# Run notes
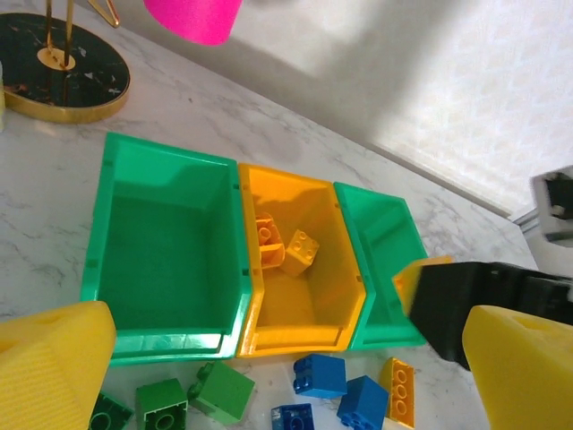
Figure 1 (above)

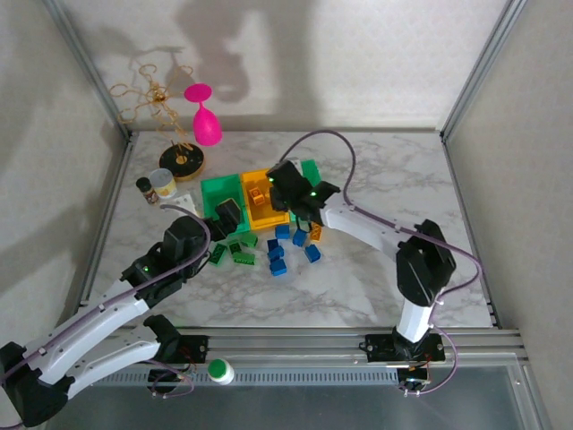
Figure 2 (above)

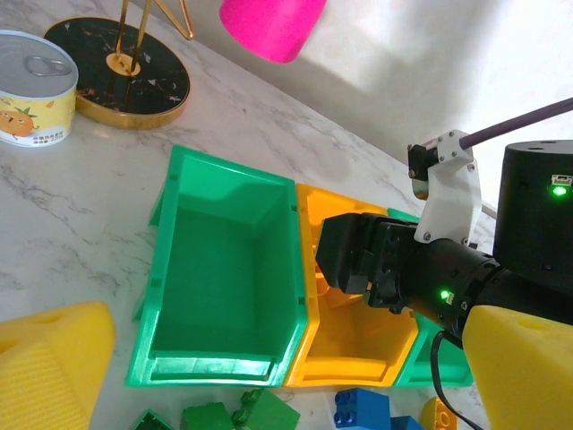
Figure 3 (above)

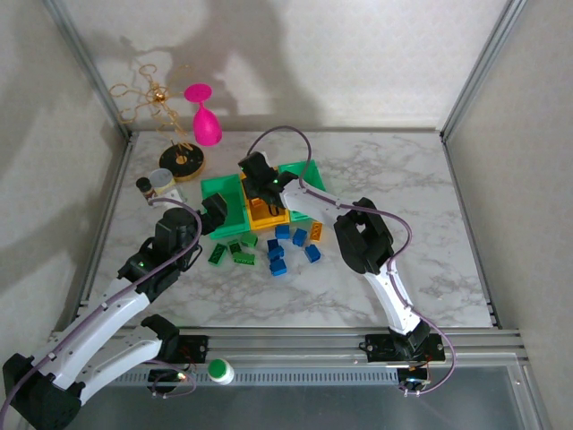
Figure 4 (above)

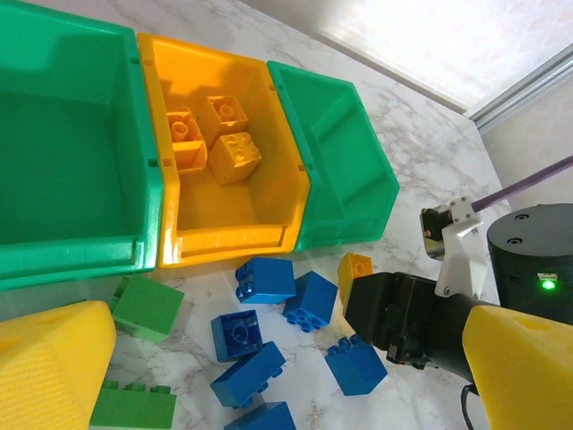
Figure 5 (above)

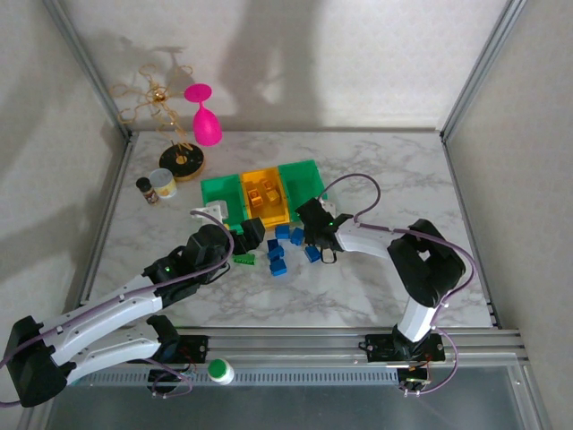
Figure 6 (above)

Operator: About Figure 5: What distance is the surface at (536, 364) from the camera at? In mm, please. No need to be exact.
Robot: 69 millimeters
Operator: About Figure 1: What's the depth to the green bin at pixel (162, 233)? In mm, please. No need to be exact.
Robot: 355 millimeters
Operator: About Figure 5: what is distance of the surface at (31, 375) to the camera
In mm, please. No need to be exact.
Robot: 67 millimeters
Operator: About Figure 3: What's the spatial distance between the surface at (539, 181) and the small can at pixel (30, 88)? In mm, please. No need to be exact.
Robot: 350 millimeters
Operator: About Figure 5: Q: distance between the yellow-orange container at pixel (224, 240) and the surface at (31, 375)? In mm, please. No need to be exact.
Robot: 207 millimeters
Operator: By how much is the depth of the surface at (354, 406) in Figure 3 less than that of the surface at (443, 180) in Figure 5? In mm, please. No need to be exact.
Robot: 277 millimeters
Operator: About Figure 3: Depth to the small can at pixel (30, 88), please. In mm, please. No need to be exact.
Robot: 278 millimeters
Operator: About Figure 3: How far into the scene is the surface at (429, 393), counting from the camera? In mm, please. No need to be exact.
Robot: 397 millimeters
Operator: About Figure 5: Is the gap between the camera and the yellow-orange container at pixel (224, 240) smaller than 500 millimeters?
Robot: Yes
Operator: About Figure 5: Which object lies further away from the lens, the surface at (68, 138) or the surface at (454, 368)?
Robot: The surface at (68, 138)
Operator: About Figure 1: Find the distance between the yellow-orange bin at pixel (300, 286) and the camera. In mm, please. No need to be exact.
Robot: 403 millimeters
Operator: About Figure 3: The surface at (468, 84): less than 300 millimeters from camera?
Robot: No
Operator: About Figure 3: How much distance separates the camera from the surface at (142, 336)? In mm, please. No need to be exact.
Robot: 227 millimeters
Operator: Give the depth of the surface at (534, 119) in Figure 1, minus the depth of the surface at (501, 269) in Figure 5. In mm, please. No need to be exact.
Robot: 449 millimeters
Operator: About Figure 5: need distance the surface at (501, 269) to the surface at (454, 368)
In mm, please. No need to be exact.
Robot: 94 millimeters
